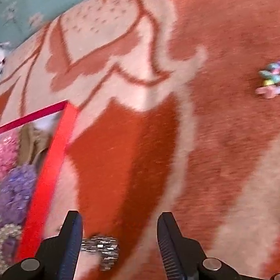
1. How much deeper does the spot at x=105, y=134 sit in the image than the orange-and-cream blanket at x=191, y=159 in inches? Leave out the unit.
3.5
2. How much deeper does the spot at x=123, y=159 sit in the image than the spot at x=210, y=218 in inches? Leave out the unit.
4.4
3. How much deeper does the spot at x=107, y=239 sit in the image than the spot at x=276, y=192 in inches? Leave out the unit.
2.7
4. Along the viewing direction, how far away is the spot at x=51, y=124 in inches? Leave out the unit.
15.0
5. I need the actual distance from the orange-and-cream blanket at x=191, y=159 to the spot at x=51, y=124, not the on-screen one. [inches] Leave out the unit.
9.7
